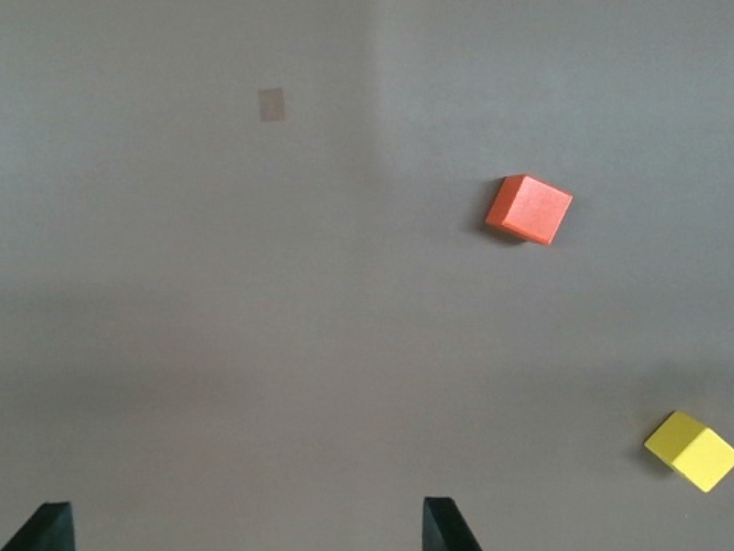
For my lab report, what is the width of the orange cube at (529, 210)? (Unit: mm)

My estimate is 63mm.

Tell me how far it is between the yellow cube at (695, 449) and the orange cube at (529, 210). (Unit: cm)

I get 28.5cm.

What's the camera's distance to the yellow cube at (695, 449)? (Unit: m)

Roughly 0.558m from the viewpoint.

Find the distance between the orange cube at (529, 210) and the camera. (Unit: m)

It's about 0.526m away.

